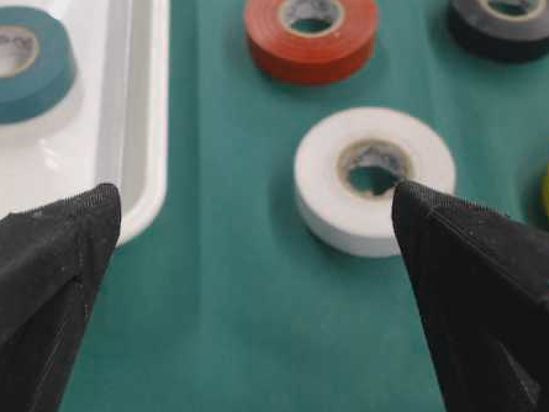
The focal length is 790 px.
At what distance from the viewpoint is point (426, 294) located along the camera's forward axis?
14.6cm

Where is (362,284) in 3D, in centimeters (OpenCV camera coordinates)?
(4.0, 3.6, 36.4)

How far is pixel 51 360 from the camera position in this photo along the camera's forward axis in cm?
13.2

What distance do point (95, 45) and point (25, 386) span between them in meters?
0.344

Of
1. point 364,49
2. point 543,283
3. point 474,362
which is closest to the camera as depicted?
point 543,283

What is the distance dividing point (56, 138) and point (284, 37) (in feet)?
0.437

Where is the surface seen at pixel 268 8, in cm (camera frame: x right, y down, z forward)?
(-0.3, -11.1, 43.5)

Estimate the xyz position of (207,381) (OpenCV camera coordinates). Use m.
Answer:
(-0.029, 0.075, 0.340)

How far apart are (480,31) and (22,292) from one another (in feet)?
1.183

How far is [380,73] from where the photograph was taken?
43.3cm

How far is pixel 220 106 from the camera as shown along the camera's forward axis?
0.421m

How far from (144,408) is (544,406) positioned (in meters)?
0.256

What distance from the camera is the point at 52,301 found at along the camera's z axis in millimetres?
139

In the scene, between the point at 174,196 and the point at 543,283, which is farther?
the point at 174,196

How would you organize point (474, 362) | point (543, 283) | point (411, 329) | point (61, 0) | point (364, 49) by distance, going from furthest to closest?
point (61, 0), point (364, 49), point (411, 329), point (474, 362), point (543, 283)

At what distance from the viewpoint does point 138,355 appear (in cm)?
34.5

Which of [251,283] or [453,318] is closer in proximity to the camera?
[453,318]

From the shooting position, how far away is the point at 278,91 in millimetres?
426

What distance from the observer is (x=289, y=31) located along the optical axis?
0.424m

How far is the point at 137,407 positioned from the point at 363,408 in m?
0.095

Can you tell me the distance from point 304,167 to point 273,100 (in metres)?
0.062

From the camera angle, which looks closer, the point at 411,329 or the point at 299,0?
the point at 411,329

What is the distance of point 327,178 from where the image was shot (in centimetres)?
37.3
